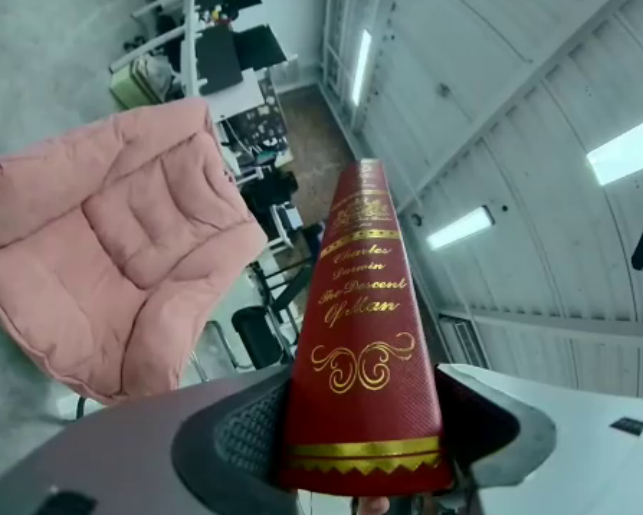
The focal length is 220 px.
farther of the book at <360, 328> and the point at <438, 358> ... The point at <438, 358>.
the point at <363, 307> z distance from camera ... 0.10 meters.
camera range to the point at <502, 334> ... 2.12 meters.
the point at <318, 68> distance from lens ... 3.60 meters.
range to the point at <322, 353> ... 0.09 meters.
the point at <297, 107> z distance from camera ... 3.93 meters.
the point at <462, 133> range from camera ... 1.69 meters.
